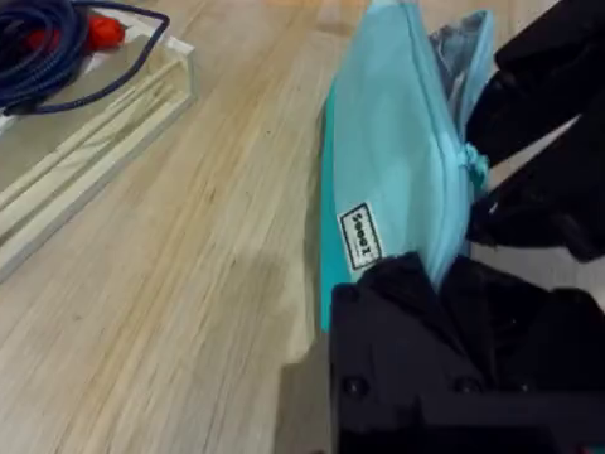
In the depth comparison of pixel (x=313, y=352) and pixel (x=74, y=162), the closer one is pixel (x=313, y=352).
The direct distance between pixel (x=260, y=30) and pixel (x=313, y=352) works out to 27.6 cm.
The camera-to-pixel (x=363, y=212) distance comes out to 23.3 cm.
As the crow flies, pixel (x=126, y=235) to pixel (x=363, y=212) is 13.5 cm.
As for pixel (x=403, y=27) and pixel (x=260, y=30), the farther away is pixel (x=260, y=30).
